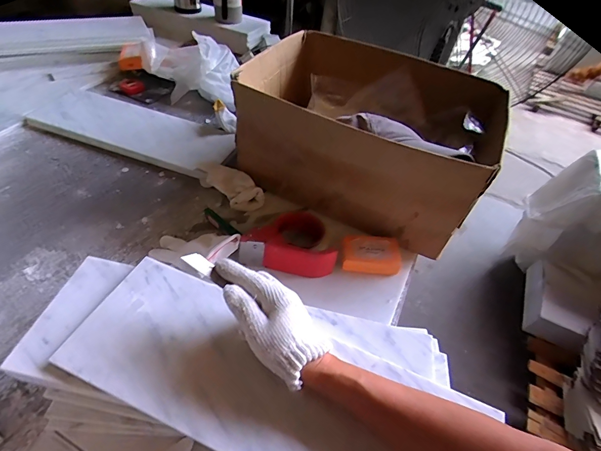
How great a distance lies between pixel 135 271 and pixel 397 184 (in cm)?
38.3

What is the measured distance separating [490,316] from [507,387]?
25.4cm

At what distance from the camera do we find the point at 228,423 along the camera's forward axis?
33.9cm

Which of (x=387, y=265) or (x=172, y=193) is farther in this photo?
(x=172, y=193)

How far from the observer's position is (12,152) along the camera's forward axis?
717 millimetres

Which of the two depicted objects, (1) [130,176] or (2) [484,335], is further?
(2) [484,335]

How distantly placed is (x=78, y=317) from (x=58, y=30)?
1.039 meters

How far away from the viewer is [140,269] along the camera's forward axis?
1.477 feet

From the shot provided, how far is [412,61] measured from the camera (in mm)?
730

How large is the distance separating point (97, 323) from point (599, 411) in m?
1.279

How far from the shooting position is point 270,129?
23.18 inches

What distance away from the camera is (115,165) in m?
0.727

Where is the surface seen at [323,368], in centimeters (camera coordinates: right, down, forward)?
(2.2, 13.7, 33.5)

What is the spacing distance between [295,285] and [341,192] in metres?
0.176

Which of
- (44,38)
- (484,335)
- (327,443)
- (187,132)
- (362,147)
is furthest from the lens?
(484,335)

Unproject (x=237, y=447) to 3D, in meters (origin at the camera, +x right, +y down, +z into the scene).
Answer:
(-0.059, 0.208, 0.327)

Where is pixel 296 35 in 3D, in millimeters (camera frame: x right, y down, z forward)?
(-8, -397, 729)

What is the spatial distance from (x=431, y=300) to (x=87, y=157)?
128.8cm

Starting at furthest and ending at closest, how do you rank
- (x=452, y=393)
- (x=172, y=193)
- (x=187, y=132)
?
(x=187, y=132)
(x=172, y=193)
(x=452, y=393)

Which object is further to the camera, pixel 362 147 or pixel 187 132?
pixel 187 132

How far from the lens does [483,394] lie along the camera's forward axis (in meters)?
1.280

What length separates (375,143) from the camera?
0.488m

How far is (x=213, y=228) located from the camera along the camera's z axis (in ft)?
2.041
